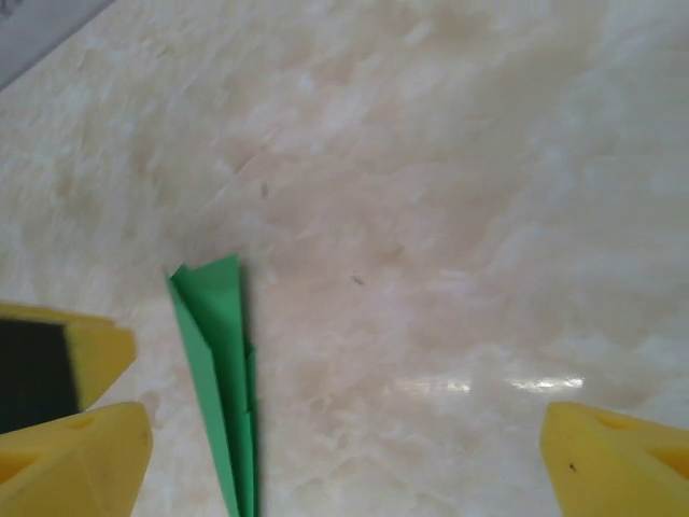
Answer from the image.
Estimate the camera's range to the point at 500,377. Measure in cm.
18.6 cm
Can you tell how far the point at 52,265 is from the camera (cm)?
40.7 cm
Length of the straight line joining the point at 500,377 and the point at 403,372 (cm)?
4.6 cm
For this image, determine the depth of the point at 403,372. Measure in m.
0.209 m
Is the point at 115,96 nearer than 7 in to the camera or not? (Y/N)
N
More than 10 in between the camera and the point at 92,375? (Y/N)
N
